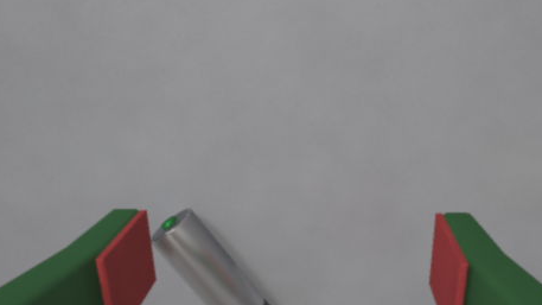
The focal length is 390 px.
Robot, is pixel (183, 129) under 36 mm from your finger tips? Answer: No
Work out how far the gripper fingertips are from the battery. Answer: 28 mm
